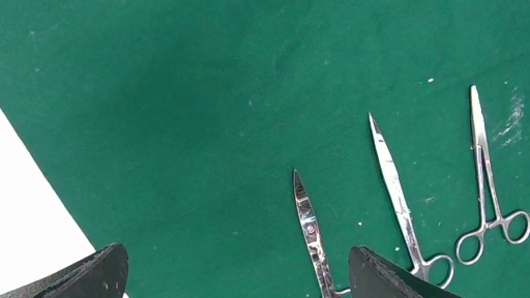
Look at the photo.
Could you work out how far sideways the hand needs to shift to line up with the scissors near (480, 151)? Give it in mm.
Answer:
Right: 167 mm
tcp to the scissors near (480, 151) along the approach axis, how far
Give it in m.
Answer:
Around 0.137 m
